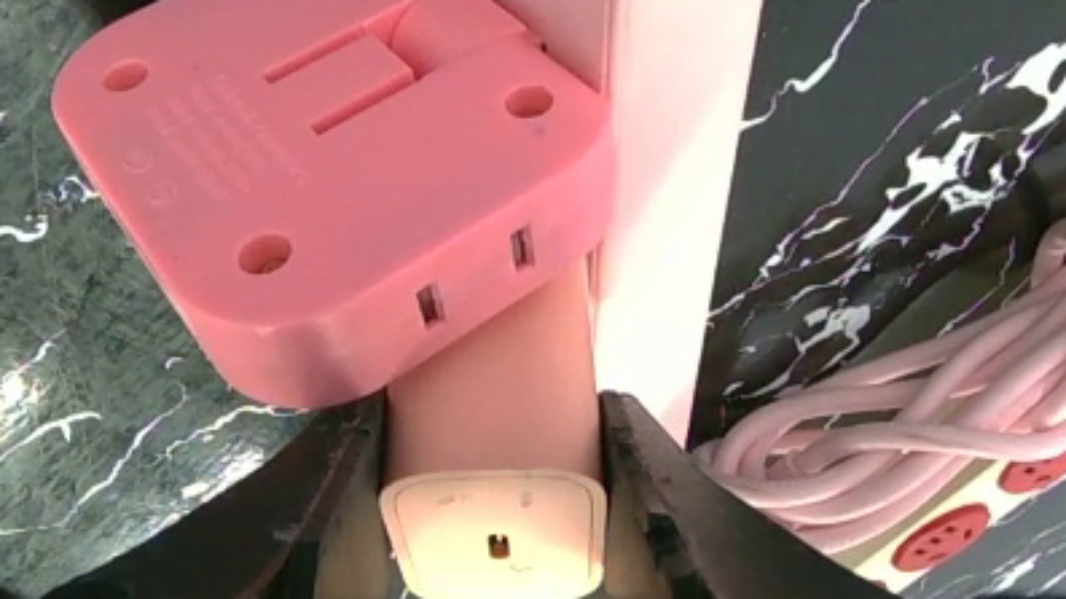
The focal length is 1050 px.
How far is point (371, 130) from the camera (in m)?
0.126
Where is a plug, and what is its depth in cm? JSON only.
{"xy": [345, 159], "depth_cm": 12.3}
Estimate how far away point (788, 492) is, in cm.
27.8
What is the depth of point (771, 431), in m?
0.291
